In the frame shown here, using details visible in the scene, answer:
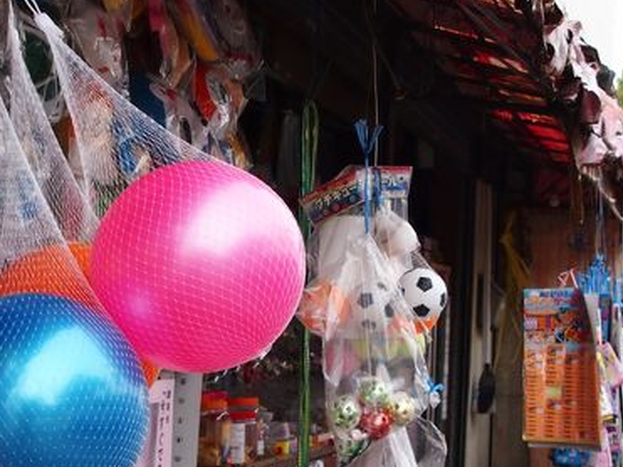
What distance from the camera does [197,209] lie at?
188 centimetres

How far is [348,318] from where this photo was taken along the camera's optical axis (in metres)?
3.66

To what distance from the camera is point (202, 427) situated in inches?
169

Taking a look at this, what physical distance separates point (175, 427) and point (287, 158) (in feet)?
6.52

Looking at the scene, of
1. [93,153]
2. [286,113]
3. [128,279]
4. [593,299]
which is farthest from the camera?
[593,299]

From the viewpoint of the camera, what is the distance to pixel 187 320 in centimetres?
185

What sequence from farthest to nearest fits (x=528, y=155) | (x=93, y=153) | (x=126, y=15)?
1. (x=528, y=155)
2. (x=126, y=15)
3. (x=93, y=153)

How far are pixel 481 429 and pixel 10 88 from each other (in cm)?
780

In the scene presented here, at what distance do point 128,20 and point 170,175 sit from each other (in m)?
1.27

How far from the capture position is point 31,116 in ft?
6.19

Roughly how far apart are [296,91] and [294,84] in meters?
0.12

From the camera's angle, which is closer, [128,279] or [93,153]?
[128,279]

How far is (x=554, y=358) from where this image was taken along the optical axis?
7.16 metres

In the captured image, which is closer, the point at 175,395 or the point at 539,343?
the point at 175,395

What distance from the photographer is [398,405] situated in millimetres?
3668

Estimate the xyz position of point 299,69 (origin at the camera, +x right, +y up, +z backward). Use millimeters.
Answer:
(-55, 788, -5023)

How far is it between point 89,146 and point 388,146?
3.99 meters

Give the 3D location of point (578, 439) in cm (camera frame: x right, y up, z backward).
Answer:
(187, -144, -710)

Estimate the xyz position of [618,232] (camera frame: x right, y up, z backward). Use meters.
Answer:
(3.50, 0.01, -11.60)

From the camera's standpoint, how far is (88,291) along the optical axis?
5.72 feet

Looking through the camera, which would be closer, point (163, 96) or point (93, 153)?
point (93, 153)

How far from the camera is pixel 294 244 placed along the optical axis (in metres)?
2.02

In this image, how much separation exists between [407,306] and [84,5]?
5.24 ft
